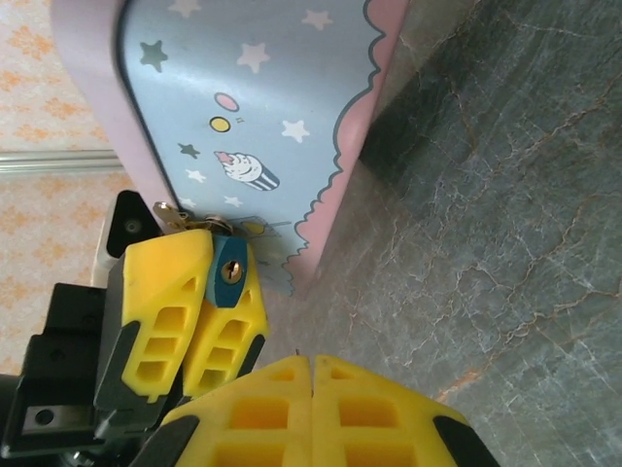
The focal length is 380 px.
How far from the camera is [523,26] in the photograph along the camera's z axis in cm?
14.6

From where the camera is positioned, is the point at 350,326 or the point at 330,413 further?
the point at 350,326

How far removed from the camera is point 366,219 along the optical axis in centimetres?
27.3

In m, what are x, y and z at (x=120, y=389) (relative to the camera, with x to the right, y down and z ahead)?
(-0.069, 0.057, 0.135)

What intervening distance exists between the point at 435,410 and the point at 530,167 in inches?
4.69

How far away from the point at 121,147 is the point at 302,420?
98 mm

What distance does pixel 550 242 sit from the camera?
14.5cm

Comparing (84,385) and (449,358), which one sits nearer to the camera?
(84,385)

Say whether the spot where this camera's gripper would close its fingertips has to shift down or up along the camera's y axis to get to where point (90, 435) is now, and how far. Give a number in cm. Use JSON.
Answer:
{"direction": "down", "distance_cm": 4.8}

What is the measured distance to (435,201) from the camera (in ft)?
0.667

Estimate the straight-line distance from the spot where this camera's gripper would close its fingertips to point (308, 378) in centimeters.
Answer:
1.7

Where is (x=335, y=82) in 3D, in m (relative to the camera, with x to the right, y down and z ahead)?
(0.005, -0.033, 0.084)

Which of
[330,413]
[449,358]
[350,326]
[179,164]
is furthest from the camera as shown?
[350,326]

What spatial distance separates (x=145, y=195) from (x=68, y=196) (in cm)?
76.5

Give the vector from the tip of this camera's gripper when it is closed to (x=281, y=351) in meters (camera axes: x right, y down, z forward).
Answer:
(-0.047, 0.133, 0.434)

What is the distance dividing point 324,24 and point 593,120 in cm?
10.2

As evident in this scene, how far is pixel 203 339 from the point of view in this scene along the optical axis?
0.466 ft

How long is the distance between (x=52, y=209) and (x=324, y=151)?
83.7 cm

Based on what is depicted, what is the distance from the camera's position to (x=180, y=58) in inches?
3.37

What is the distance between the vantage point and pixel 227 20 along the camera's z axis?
83mm

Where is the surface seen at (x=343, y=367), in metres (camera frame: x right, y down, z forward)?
(0.006, 0.030, 0.083)

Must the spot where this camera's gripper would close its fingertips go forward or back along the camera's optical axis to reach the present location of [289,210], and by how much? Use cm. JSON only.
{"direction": "forward", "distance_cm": 3.2}

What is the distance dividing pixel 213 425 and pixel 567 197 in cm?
13.9

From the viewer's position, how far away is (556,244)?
0.468 feet

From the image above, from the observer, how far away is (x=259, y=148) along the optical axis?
101mm

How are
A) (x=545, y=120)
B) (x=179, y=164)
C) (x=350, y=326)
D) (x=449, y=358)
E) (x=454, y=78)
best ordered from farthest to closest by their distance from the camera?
(x=350, y=326) → (x=449, y=358) → (x=454, y=78) → (x=545, y=120) → (x=179, y=164)

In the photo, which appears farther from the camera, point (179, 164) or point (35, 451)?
point (35, 451)
